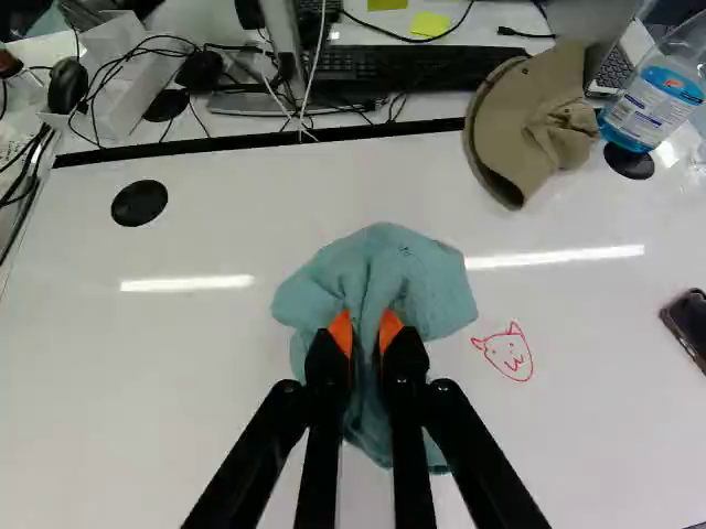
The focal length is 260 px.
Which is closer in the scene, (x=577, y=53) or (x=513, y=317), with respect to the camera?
(x=513, y=317)

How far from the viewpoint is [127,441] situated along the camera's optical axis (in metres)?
0.295

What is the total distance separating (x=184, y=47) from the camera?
1.619 feet

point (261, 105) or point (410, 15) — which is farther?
point (410, 15)

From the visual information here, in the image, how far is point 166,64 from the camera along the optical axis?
19.23 inches

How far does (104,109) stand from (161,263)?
0.301 metres

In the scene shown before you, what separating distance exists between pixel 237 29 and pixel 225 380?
0.626 metres

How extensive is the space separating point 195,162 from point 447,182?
1.384ft

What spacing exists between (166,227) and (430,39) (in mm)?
635

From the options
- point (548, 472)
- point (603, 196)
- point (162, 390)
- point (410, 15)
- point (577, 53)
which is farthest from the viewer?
point (410, 15)

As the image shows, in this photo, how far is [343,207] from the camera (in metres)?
0.413

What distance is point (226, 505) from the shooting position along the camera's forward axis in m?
0.080

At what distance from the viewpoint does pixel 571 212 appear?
410 millimetres

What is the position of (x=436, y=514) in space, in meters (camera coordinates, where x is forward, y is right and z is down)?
(0.275, 0.077, 0.256)

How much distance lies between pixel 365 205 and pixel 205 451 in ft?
1.241

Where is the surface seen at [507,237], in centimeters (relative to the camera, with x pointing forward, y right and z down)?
(39.4, 21.7, -5.5)

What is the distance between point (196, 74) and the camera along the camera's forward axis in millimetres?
479

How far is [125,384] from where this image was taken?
0.317 m

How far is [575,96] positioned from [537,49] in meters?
0.190

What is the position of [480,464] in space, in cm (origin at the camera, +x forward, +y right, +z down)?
(9.1, 4.1, 6.7)

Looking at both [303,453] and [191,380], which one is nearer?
[303,453]

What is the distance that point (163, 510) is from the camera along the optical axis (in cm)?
27.2

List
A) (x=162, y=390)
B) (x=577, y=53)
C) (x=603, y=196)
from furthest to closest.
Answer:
1. (x=577, y=53)
2. (x=603, y=196)
3. (x=162, y=390)
